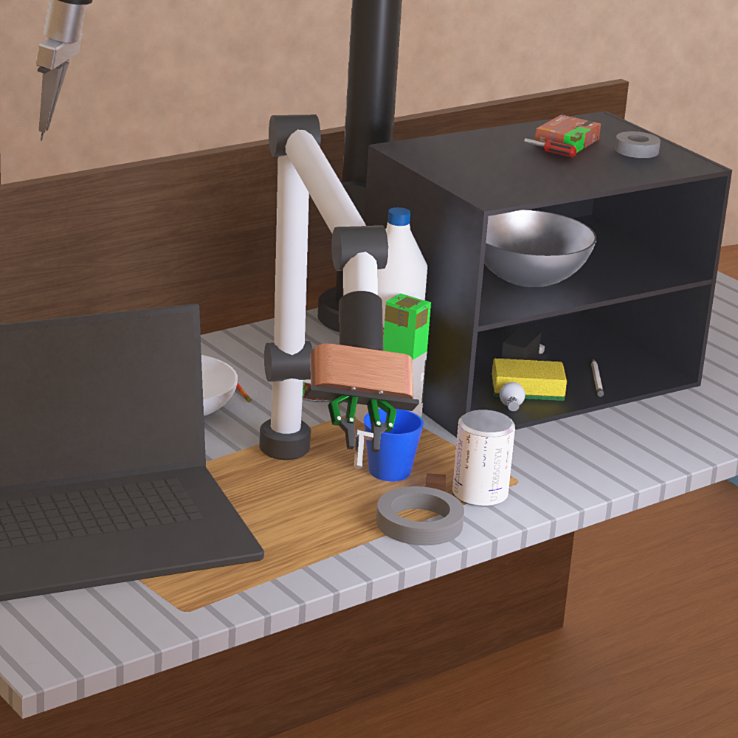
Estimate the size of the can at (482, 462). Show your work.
True span ~ 12.6 cm
Edges: (478, 505), (488, 410)
Span in the image = sqrt((488 - 478)**2 + (505 - 410)**2) = 96 px
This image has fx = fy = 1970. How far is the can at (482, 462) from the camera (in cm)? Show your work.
Distance = focal length * true span / span in the image = 1970 * 12.6 / 96 = 258.6 cm
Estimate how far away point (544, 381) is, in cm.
287.3
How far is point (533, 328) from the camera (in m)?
3.123
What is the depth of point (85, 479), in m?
2.566
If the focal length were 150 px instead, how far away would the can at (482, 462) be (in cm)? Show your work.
Distance = focal length * true span / span in the image = 150 * 12.6 / 96 = 19.7 cm
